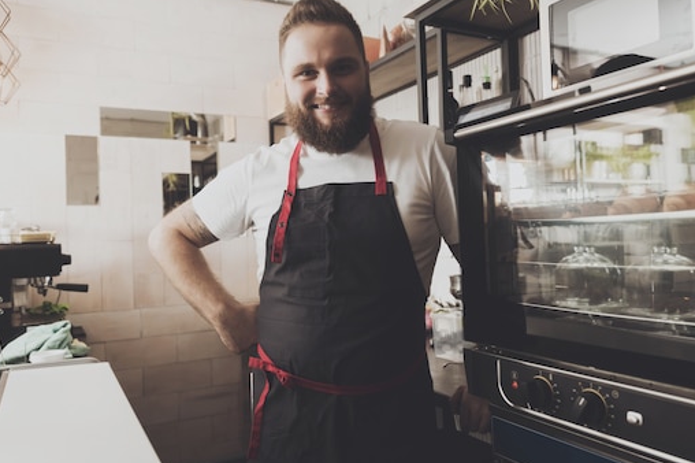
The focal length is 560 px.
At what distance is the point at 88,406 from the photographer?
1294 mm

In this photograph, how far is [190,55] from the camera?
3579mm

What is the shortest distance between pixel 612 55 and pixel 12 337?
2.62 m

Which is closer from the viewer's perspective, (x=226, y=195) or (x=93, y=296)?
(x=226, y=195)

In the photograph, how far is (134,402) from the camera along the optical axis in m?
3.37

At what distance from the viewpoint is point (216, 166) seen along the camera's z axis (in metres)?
3.68

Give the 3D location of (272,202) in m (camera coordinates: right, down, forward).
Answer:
(-0.21, -0.08, 1.55)

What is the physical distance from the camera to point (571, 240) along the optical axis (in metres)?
1.31

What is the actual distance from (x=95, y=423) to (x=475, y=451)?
3.51ft

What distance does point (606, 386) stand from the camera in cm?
109

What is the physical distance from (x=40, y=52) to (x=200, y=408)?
7.61ft

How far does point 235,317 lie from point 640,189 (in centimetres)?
108

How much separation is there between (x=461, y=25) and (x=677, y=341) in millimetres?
1390

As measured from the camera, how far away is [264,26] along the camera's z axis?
3.81m

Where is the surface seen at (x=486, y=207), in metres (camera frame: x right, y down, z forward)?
(0.34, -0.06, 1.40)

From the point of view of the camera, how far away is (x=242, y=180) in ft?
5.33

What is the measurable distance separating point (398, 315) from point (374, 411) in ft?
0.77

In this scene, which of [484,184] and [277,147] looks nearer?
[484,184]

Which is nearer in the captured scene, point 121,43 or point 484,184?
point 484,184

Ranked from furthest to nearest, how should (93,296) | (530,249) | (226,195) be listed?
(93,296)
(226,195)
(530,249)

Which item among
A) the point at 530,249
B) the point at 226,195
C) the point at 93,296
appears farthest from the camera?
the point at 93,296

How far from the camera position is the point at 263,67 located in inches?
150

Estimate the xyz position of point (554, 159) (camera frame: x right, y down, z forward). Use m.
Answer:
(0.47, -0.16, 1.28)
